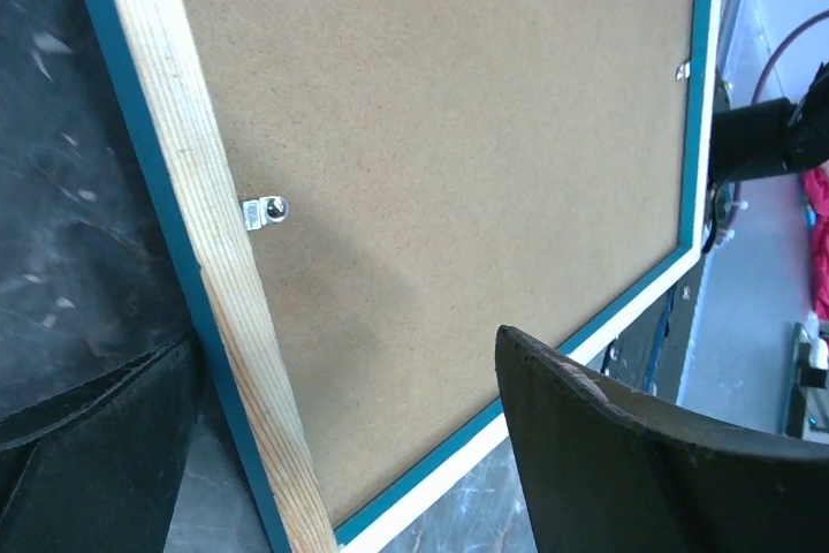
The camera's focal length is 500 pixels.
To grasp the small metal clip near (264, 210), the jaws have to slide left.
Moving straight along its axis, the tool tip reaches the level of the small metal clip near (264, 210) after 3.1 cm.
